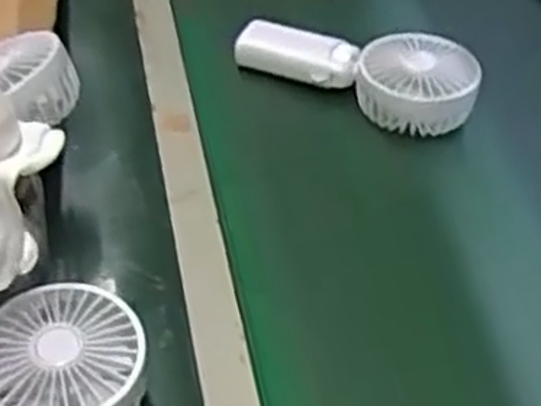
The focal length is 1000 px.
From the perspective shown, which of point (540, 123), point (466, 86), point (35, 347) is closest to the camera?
point (35, 347)

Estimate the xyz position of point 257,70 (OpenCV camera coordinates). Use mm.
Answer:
(-10, -101, 763)

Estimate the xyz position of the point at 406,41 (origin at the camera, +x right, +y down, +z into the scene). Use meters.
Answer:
(0.102, -0.122, 0.763)

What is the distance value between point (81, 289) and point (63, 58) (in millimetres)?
148

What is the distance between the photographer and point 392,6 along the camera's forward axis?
0.927 meters

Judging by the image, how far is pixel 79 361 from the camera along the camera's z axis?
50.3cm

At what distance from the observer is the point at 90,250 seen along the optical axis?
59.6 centimetres

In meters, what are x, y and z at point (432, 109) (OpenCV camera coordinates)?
(0.115, -0.067, 0.727)

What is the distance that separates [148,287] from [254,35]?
0.881 ft

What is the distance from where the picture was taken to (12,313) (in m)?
0.515

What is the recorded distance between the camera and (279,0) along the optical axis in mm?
951

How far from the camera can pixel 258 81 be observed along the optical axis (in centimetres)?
76.1

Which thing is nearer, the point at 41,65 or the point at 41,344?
the point at 41,344

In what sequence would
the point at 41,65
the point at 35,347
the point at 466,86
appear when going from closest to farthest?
the point at 35,347 → the point at 41,65 → the point at 466,86

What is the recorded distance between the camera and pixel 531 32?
2.969ft

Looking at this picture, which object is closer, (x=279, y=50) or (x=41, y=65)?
(x=41, y=65)

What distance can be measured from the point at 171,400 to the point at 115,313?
56mm

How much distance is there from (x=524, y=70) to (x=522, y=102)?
0.028m

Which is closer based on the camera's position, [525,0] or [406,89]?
[406,89]

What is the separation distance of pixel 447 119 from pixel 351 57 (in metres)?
0.085

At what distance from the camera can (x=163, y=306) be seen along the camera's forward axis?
0.571m

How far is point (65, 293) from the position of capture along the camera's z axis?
530 mm

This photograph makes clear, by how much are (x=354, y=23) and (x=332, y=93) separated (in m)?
0.203
